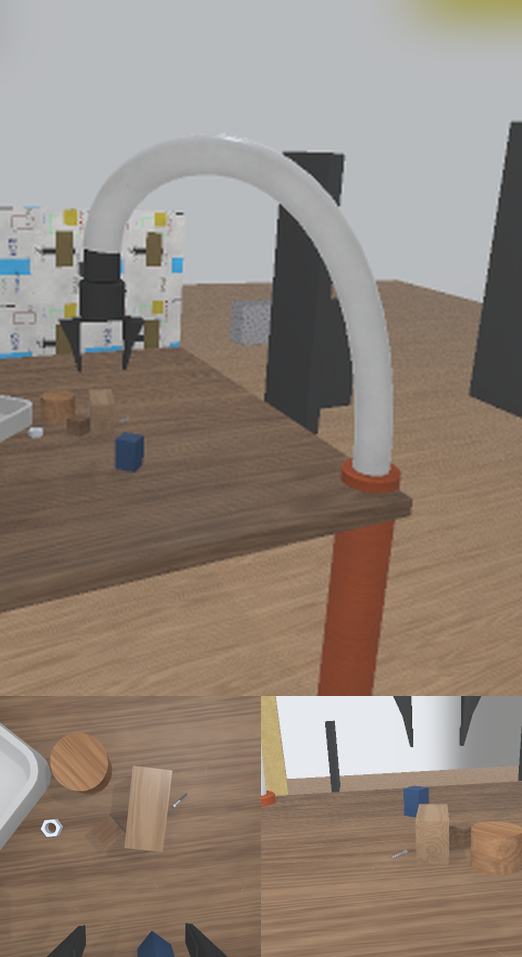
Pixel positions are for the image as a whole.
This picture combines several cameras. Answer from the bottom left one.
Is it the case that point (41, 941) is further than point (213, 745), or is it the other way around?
point (41, 941)

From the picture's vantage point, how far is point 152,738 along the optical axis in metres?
0.249

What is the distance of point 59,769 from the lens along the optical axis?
0.689 ft

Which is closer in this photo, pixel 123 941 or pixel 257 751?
pixel 257 751

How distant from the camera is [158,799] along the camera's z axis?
0.203 m

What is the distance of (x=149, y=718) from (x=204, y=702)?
0.219ft

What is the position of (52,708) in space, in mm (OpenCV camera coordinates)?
(-88, -134, 247)

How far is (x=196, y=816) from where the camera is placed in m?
0.256

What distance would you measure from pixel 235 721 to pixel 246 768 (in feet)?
0.185

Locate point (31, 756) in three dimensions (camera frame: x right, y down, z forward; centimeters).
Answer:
(-9.9, -7.0, 21.9)

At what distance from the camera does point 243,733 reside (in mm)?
247

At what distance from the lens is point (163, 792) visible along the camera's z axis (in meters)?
0.202

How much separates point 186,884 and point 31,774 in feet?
0.706

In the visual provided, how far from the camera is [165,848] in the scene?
26.0 centimetres

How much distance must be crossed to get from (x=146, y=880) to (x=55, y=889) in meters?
0.111

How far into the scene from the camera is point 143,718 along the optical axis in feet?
0.811
